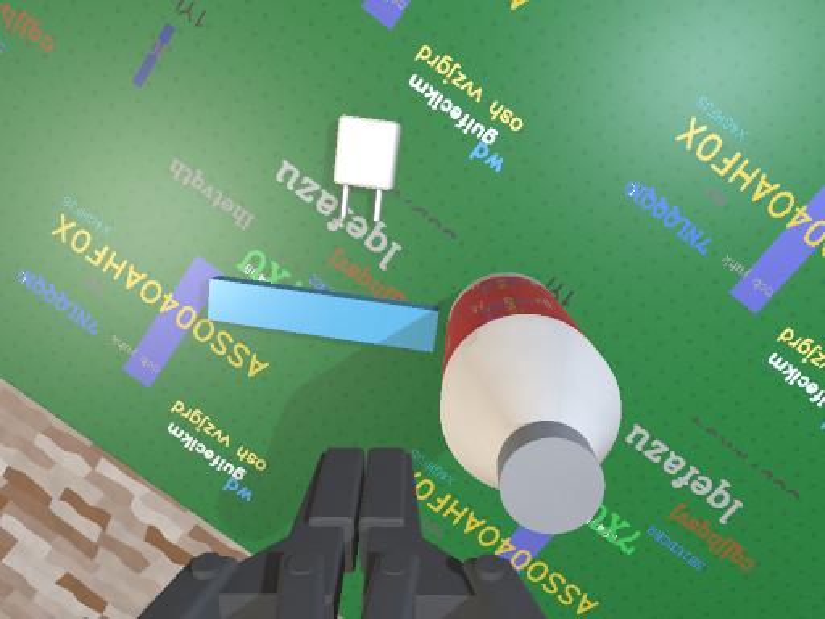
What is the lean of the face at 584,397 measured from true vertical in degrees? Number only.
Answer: 29
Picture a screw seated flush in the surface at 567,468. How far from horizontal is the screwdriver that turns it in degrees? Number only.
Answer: 90
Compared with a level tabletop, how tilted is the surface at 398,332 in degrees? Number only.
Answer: 0
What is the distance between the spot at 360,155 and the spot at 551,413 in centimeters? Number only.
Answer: 19.8
